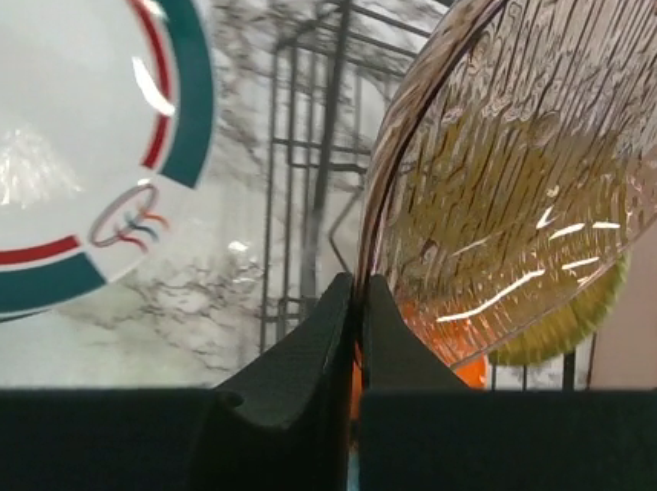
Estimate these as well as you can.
[request] 40 centimetres: is the spot at pixel (x=51, y=187) farther than that from the camera? True or false?
[reply] False.
[request] what's the real distance the spot at pixel (x=166, y=49) to the spot at pixel (x=594, y=52)
[reply] 22.9 centimetres.
[request] Does the gap between the lens and the spot at pixel (x=256, y=80) exceed 20 centimetres? True or false?
[reply] True.
[request] Need the closer of the spot at pixel (x=166, y=49) and the spot at pixel (x=594, y=52) to the camera.
[reply] The spot at pixel (x=594, y=52).
